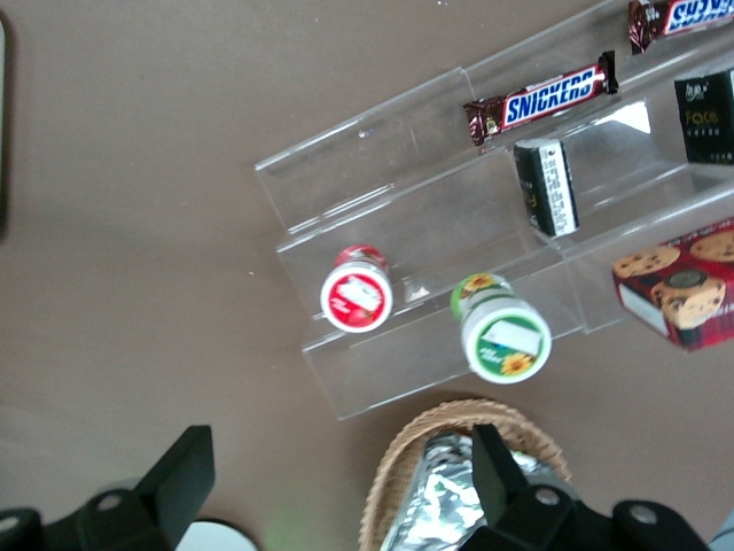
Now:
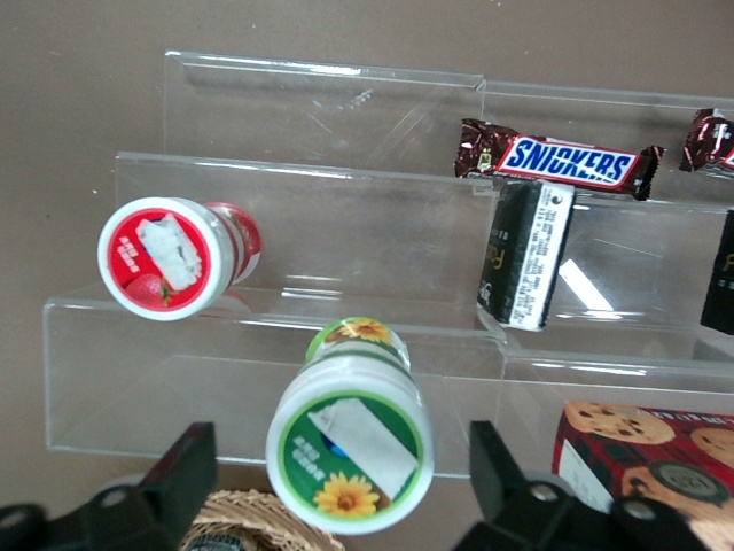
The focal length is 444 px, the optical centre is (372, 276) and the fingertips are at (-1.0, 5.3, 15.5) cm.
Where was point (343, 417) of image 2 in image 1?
[498, 331]
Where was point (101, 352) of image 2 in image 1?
[343, 361]
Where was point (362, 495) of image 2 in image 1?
[522, 359]
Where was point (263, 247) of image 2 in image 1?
[384, 258]
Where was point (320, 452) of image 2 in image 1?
[495, 350]
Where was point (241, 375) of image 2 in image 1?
[419, 337]
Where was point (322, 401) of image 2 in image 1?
[485, 329]
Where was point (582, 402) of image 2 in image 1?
[622, 257]
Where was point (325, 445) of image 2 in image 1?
[495, 347]
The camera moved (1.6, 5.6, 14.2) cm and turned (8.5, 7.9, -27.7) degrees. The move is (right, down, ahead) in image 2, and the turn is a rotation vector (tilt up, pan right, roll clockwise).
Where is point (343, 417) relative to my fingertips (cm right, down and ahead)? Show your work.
In image 1: (498, 331)
Lens distortion: small
Corrected for the turn = (498, 331) rotated by (-8.5, -7.9, 27.7) degrees = (384, 434)
Disparity in x = 384 - 343 = 41 px
Pixels from centre = 384 - 372 = 12 px
Depth = (focal length * move right - pixels from centre * move ahead) / disparity = (444 * 1.6 - 12 * 14.2) / 41 = (710.4 - 170.4) / 41 = 540 / 41 = 13.2 cm
Right of the camera = (x - centre x) * depth / focal length = (343 - 372) * 13.2 / 444 = -0.9 cm
Down from the camera = (y - centre y) * depth / focal length = (417 - 276) * 13.2 / 444 = 4.2 cm
From the fingertips = (right, down, depth) - fingertips = (-0.9, 4.2, 13.2) - (-1.0, 5.3, 15.5) = (0.1, -1.1, -2.3) cm
If I closed now, would that point be between the fingertips? maybe
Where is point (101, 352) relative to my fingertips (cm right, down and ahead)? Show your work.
In image 1: (343, 361)
Lens distortion: small
Corrected for the turn = (343, 361) rotated by (-8.5, -7.9, 27.7) degrees = (225, 392)
Disparity in x = 225 - 101 = 124 px
Pixels from centre = 225 - 372 = -147 px
Depth = (focal length * move right - pixels from centre * move ahead) / disparity = (444 * 1.6 - (-147) * 14.2) / 124 = (710.4 - (-2087.4)) / 124 = 2797.8 / 124 = 22.6 cm
Right of the camera ≈ -14.0 cm
Down from the camera ≈ 4.0 cm
From the fingertips = (right, down, depth) - fingertips = (-14.0, 4.0, 22.6) - (-1.0, 5.3, 15.5) = (-13.0, -1.3, 7.1) cm
If I closed now, would that point be between the fingertips? no
